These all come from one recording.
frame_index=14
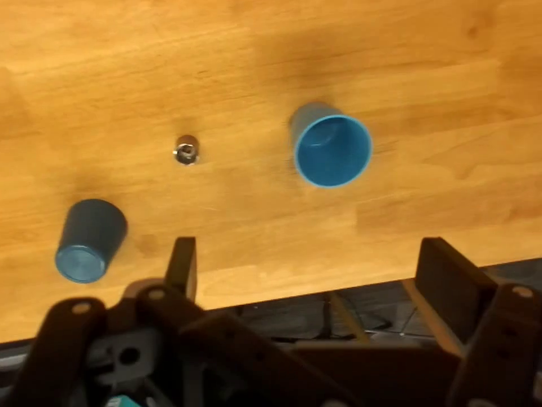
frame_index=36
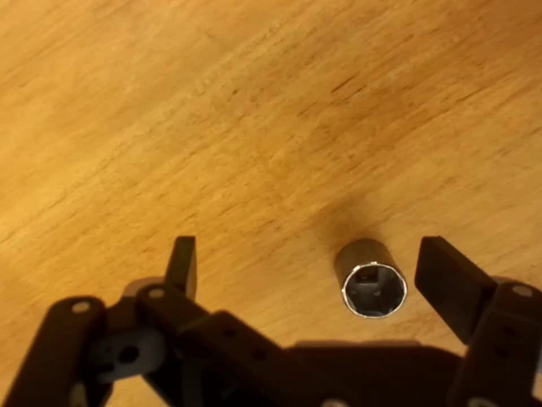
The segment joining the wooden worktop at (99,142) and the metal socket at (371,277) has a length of 0.14 m.
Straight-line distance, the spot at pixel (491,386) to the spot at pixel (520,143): 0.14 m.
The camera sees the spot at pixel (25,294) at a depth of 0.23 m.
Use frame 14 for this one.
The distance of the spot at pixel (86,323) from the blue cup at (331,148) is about 0.40 m.
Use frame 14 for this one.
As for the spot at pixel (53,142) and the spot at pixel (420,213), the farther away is the spot at pixel (420,213).
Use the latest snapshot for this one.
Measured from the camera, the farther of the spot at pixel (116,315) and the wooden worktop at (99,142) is the wooden worktop at (99,142).
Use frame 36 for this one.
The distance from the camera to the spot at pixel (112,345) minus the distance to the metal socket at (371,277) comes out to -0.08 m.
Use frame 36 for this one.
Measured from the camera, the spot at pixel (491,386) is 0.08 m away.
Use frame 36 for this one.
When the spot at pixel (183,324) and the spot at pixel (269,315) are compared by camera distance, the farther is the spot at pixel (269,315).
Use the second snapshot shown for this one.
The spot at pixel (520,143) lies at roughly 0.19 m from the camera.
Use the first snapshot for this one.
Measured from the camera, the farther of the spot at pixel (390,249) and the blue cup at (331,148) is the spot at pixel (390,249).
